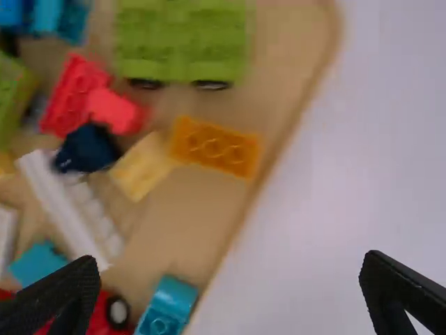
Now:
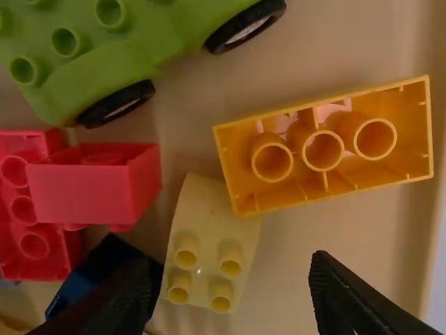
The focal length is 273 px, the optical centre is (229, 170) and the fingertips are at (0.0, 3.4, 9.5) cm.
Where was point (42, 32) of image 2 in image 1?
[138, 41]
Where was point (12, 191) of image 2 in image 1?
[71, 90]
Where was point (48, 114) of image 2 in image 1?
[119, 72]
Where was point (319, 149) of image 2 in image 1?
[212, 146]
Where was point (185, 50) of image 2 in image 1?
[183, 80]
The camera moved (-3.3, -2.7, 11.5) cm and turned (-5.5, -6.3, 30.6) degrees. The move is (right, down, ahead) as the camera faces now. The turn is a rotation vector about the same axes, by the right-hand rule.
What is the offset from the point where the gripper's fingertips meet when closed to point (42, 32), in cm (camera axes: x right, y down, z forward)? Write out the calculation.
Same point in image 1: (138, 41)
Lens distortion: small
Without the rotation = (138, 41) rotated by (5.5, 6.3, -30.6) degrees = (107, 73)
Disparity in x = 107 - 42 = 65 px
Pixels from centre = 107 - 229 = -122 px
Depth = (focal length * move right - pixels from centre * move ahead) / disparity = (273 * (-3.3) - (-122) * 11.5) / 65 = (-900.9 - (-1403)) / 65 = 502.1 / 65 = 7.7 cm
Right of the camera = (x - centre x) * depth / focal length = (42 - 229) * 7.7 / 273 = -5.3 cm
Down from the camera = (y - centre y) * depth / focal length = (32 - 170) * 7.7 / 273 = -3.9 cm
From the fingertips = (right, down, depth) - fingertips = (-5.3, -3.9, 7.7) - (0.0, 3.4, 9.5) = (-5.3, -7.3, -1.8) cm
Would the fingertips close on that exact spot? no
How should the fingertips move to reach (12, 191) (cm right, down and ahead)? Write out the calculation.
Same point in image 1: (71, 90)
Lens distortion: small
Without the rotation = (71, 90) rotated by (5.5, 6.3, -30.6) degrees = (81, 149)
Disparity in x = 81 - 12 = 69 px
Pixels from centre = 81 - 229 = -148 px
Depth = (focal length * move right - pixels from centre * move ahead) / disparity = (273 * (-3.3) - (-148) * 11.5) / 69 = (-900.9 - (-1702)) / 69 = 801.1 / 69 = 11.6 cm
Right of the camera = (x - centre x) * depth / focal length = (12 - 229) * 11.6 / 273 = -9.2 cm
Down from the camera = (y - centre y) * depth / focal length = (191 - 170) * 11.6 / 273 = 0.9 cm
From the fingertips = (right, down, depth) - fingertips = (-9.2, 0.9, 11.6) - (0.0, 3.4, 9.5) = (-9.2, -2.5, 2.1) cm
Would the fingertips close on that exact spot? no
